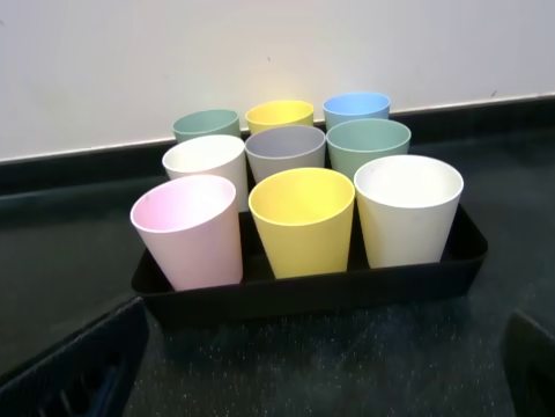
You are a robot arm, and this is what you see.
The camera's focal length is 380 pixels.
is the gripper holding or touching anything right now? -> No, the gripper is open and not holding anything.
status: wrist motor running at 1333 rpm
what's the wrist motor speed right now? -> The wrist motor is running at 1333 rpm.
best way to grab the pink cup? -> Pinch gently near the rim
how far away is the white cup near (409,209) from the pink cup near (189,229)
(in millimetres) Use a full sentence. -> As the crow flies, the pink cup near (189,229) to the white cup near (409,209) is 145 millimetres.
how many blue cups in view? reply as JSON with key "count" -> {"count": 1}
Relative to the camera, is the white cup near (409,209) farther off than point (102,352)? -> Yes.
